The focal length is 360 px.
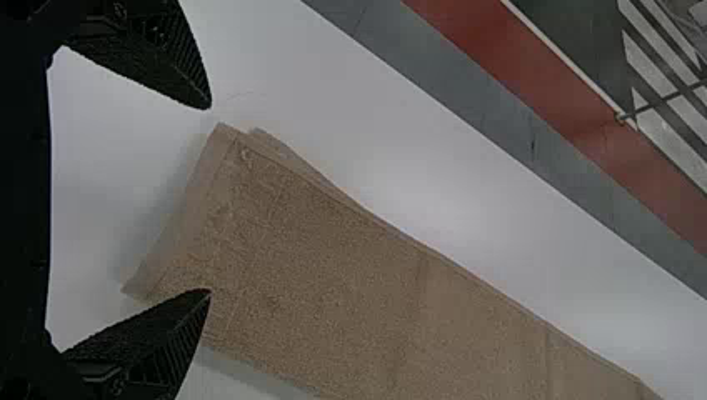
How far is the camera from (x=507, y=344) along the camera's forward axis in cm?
39.1

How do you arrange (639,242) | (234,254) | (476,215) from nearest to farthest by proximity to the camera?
1. (234,254)
2. (476,215)
3. (639,242)

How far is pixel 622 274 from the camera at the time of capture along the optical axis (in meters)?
0.569

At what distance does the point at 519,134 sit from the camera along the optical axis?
2.110 meters

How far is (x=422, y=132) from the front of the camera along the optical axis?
43.9cm

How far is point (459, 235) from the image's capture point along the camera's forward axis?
1.357ft

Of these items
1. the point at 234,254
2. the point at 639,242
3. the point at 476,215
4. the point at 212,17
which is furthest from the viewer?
the point at 639,242

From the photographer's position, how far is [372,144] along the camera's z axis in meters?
0.391

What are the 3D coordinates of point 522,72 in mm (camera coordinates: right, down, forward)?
(1126, -841, 2390)

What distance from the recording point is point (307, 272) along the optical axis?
30.6cm

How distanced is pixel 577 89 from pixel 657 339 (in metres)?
2.761

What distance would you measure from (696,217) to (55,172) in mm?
4432

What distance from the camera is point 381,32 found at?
1.763 metres

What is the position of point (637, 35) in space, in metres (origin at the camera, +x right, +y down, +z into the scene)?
(3.254, -1.868, 4.093)

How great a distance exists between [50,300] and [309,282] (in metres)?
0.171

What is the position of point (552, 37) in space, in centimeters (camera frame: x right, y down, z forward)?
(159.2, -129.1, 286.2)

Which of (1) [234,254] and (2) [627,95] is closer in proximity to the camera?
(1) [234,254]

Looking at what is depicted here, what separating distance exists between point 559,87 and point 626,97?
3.900 ft

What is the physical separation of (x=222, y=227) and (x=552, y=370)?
397 mm

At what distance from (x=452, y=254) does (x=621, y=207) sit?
275.1 cm

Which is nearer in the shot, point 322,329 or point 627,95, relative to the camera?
point 322,329

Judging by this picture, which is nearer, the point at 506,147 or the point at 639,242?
the point at 506,147

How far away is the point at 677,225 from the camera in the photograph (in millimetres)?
2930
